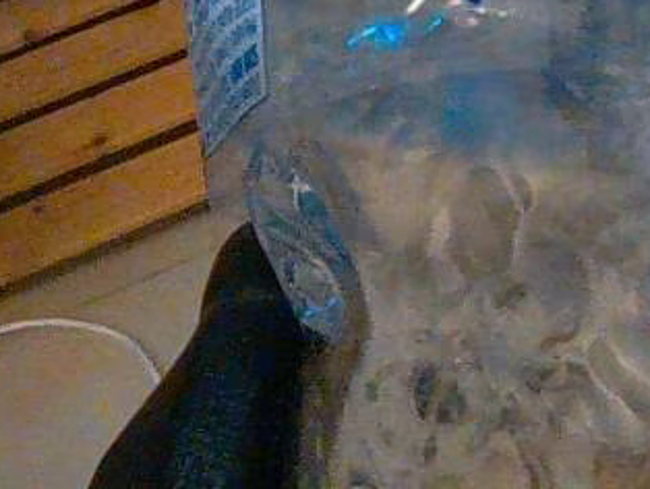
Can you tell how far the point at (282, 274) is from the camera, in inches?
About 2.9 inches from the camera.
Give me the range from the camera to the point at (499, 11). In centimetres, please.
6.3 centimetres from the camera.
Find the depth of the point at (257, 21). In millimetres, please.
Maybe 73 millimetres.
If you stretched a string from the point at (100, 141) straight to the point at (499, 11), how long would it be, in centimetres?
~74.9 centimetres
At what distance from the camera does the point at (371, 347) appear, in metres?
Maybe 0.068 metres.
